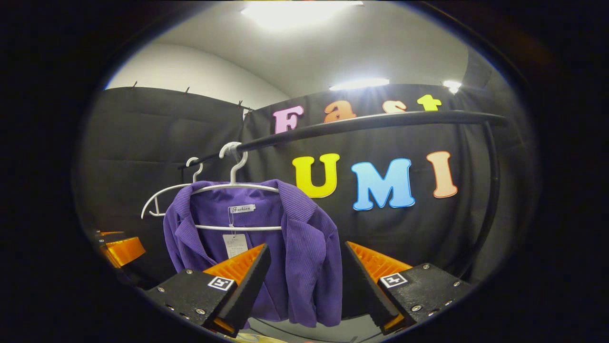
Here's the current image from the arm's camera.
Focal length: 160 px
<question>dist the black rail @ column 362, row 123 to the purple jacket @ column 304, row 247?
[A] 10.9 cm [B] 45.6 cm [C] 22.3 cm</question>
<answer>C</answer>
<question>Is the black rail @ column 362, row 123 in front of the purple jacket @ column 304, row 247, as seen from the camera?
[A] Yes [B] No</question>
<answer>A</answer>
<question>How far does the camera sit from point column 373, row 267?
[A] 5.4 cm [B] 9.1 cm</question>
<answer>B</answer>
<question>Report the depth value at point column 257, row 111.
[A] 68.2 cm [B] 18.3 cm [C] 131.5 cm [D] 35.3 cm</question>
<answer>C</answer>
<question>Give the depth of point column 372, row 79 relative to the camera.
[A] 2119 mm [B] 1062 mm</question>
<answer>A</answer>
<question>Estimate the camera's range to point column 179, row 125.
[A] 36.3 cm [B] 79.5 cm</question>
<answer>B</answer>
